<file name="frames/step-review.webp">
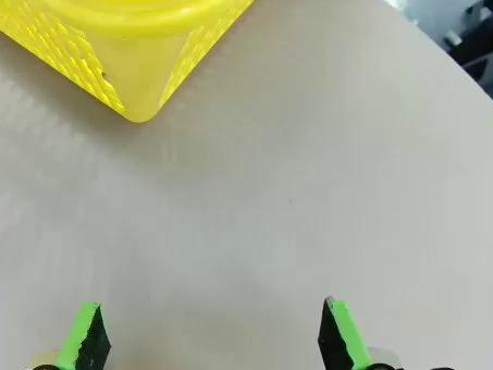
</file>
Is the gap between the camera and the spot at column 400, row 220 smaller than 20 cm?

No

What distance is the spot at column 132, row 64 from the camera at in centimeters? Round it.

14

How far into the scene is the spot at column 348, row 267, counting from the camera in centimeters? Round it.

27

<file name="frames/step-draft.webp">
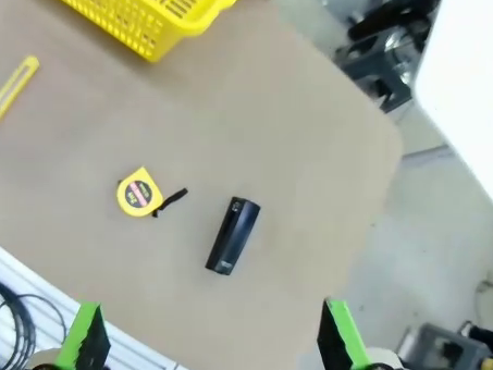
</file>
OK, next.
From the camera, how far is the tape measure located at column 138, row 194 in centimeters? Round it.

54

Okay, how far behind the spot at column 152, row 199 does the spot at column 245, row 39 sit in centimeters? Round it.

11

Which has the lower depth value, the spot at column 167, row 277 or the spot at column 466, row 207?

spot at column 167, row 277

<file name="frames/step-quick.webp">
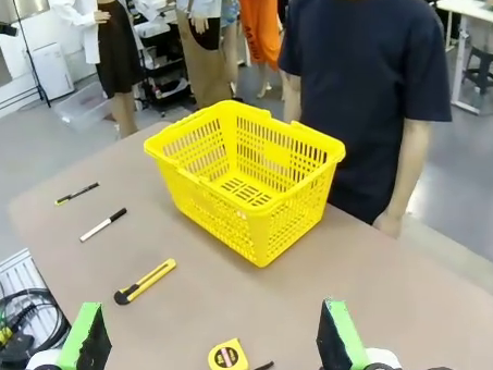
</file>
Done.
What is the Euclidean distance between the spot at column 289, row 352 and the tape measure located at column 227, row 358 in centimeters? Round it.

10

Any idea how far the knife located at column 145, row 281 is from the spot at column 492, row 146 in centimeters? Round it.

286

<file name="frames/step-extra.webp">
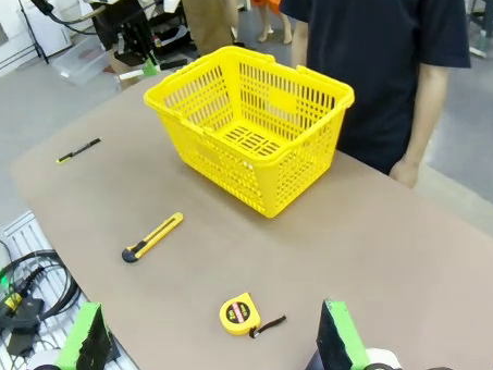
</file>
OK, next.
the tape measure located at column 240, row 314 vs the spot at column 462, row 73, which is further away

spot at column 462, row 73

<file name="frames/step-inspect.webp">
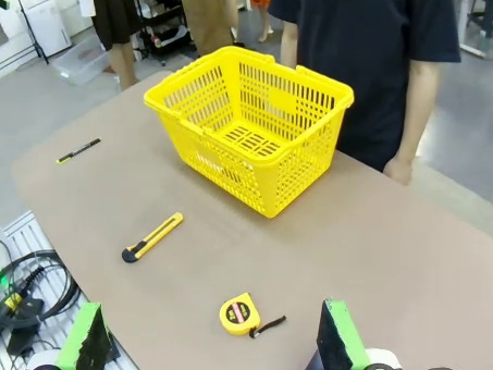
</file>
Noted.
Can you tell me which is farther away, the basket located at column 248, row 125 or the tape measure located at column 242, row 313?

basket

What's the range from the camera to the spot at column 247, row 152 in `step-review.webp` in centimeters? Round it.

27

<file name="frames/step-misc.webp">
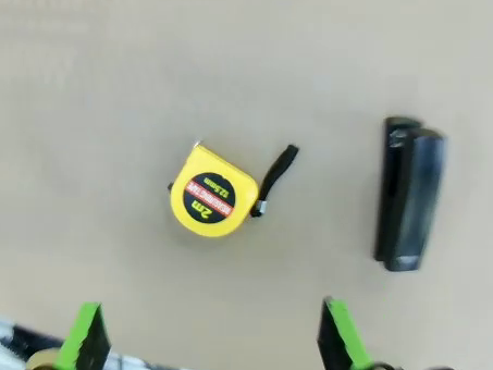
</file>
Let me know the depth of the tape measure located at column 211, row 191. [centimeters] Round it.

29

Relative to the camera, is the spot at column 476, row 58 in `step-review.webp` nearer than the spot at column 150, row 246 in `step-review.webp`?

No

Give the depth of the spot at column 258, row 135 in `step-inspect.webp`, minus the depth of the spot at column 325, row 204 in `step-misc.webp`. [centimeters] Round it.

61

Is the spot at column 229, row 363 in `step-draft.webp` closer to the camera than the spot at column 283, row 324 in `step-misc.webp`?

No

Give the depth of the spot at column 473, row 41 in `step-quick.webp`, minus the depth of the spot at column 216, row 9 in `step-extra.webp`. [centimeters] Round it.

89

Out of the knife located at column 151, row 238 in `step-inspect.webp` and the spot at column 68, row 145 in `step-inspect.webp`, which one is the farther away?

spot at column 68, row 145 in `step-inspect.webp`

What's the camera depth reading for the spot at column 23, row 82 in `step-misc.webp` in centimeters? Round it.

28

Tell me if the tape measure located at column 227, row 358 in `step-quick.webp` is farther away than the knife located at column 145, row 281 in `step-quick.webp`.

No

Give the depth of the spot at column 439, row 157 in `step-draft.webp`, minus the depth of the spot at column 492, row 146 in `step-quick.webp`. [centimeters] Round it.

-150

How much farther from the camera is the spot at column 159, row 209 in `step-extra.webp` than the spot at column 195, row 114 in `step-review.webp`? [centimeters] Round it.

54

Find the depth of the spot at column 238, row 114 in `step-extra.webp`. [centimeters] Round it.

95

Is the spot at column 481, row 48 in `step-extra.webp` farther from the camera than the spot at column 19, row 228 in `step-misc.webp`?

Yes

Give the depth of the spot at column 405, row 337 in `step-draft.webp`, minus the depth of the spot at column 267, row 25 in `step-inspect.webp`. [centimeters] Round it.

-133

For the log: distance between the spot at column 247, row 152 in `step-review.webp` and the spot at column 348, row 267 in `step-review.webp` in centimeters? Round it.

11

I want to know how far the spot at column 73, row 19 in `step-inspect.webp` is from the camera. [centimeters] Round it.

404

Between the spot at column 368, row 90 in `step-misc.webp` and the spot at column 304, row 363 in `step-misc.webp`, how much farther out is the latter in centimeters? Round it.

5

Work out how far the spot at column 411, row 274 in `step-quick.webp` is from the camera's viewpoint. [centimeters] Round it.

71

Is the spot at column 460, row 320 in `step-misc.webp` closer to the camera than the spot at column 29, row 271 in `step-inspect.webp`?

Yes

